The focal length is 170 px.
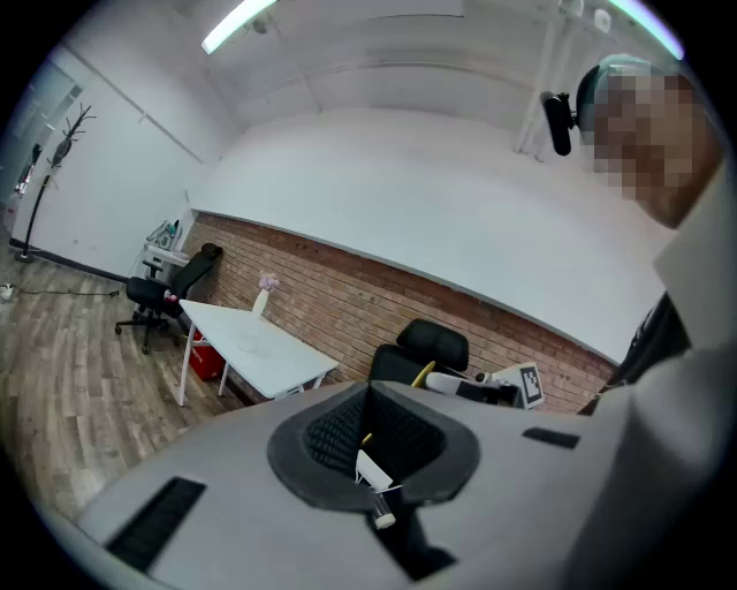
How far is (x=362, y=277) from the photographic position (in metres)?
1.140

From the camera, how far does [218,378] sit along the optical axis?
1141 mm

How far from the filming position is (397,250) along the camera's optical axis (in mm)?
965

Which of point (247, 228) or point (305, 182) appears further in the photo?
point (247, 228)

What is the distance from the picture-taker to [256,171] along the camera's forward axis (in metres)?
1.488

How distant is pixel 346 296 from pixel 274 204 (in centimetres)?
102.8

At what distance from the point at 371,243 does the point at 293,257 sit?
67.4 cm

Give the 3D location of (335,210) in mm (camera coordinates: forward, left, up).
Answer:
(1113, 233, 586)

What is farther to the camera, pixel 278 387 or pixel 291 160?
pixel 291 160

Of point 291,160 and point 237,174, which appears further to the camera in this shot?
point 237,174

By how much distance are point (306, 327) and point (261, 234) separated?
3.352 ft

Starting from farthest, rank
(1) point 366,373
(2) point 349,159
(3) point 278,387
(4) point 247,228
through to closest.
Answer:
1. (4) point 247,228
2. (2) point 349,159
3. (1) point 366,373
4. (3) point 278,387

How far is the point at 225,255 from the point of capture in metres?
1.511

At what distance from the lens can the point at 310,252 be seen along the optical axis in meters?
1.262

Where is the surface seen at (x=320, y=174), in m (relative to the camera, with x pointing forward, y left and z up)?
(1.226, 0.399, 0.990)

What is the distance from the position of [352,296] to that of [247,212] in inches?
52.50

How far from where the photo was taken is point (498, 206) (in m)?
0.847

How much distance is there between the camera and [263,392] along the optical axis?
46.1 centimetres

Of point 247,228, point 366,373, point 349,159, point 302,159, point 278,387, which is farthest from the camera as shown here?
point 247,228

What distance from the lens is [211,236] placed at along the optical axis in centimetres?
166.5

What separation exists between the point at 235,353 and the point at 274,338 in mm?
386

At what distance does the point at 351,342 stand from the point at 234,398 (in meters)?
1.181

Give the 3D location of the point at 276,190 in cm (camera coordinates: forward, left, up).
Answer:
(131.0, 82.8, 93.9)
